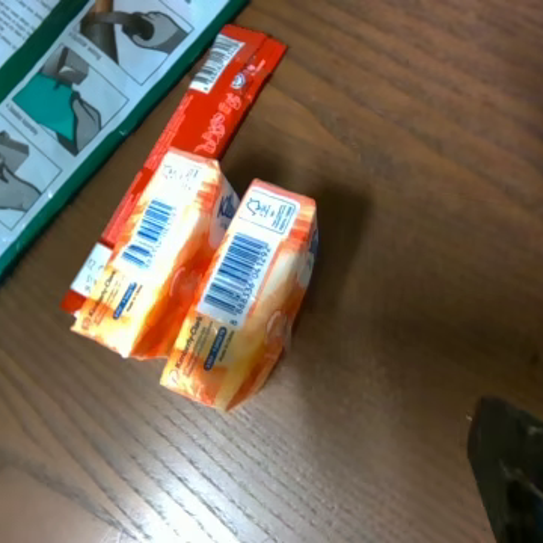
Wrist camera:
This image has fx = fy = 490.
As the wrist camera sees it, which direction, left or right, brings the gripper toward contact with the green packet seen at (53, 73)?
left

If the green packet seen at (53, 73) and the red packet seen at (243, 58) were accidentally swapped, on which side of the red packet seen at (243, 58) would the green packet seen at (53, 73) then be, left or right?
right

